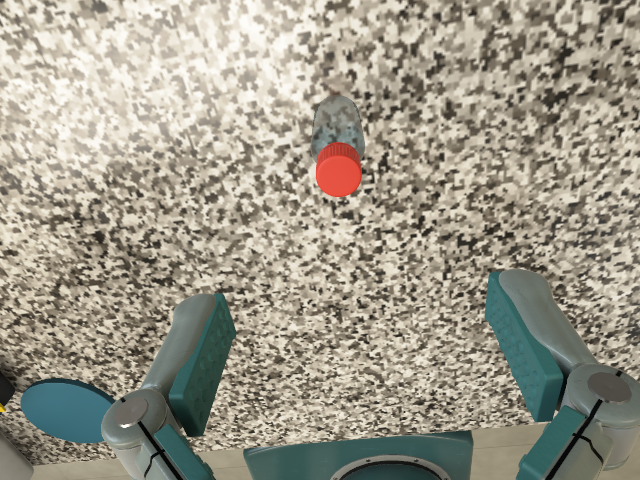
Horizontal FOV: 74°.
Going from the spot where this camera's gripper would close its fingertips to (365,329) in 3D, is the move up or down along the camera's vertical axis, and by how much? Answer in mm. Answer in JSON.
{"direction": "down", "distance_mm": 63}

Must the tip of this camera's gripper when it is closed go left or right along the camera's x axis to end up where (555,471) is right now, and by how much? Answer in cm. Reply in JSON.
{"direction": "right", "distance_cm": 2.8}

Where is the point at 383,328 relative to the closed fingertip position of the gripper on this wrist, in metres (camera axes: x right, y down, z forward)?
(0.047, 0.062, 0.264)

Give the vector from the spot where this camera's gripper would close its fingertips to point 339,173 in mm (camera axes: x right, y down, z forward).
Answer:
(0, -48, 81)

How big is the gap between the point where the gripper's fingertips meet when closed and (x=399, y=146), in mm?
195

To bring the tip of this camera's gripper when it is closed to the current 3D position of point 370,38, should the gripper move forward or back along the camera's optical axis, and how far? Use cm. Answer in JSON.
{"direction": "forward", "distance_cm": 13.6}

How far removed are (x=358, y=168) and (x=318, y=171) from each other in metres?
0.019

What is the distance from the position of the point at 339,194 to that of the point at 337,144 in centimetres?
2.5

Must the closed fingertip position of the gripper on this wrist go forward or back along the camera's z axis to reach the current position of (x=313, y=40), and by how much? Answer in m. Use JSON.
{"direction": "forward", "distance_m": 0.137}

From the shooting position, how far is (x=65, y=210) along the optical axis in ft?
1.062

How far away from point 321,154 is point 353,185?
22mm

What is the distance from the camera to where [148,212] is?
1.059 feet

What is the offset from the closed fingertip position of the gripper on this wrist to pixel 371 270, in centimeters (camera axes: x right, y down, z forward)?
(3.2, 0.8, 22.9)

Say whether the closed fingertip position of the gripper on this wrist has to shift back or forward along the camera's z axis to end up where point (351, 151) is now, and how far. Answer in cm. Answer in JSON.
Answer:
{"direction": "forward", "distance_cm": 8.6}

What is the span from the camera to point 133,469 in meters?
0.087

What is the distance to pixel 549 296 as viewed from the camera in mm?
100

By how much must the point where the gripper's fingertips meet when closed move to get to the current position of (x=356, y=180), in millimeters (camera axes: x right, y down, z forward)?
(8, -45, 83)

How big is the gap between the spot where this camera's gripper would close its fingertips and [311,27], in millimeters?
196

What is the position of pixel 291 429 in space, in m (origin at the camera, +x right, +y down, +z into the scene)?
(-0.031, 0.208, 0.467)

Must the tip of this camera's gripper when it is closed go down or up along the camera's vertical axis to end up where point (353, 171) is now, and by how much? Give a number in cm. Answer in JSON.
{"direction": "up", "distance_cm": 4.9}
